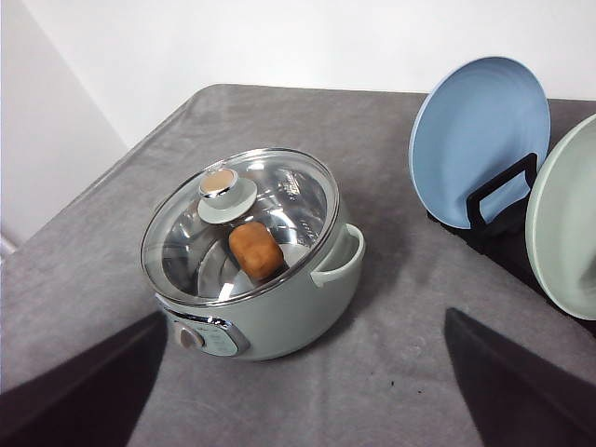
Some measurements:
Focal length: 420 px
Does the surface at <398, 202> lie beyond 100 cm of the camera? (yes/no)
Answer:
no
Can you estimate how far the surface at <288, 296> is from the surface at <199, 404>?
Answer:
19.0 cm
If you measured from the camera, how much farther would the surface at <294, 241> be than the surface at <199, 404>?
Answer:
9.7 cm
Distance of the surface at <66, 158> from the lens?
Answer:
149.0 cm
The surface at <33, 51> is how far from the surface at <252, 303>?
Answer:
136.6 cm
Find the distance between the surface at <66, 158> and the surface at <294, 241>.
Answer:
124.9 cm
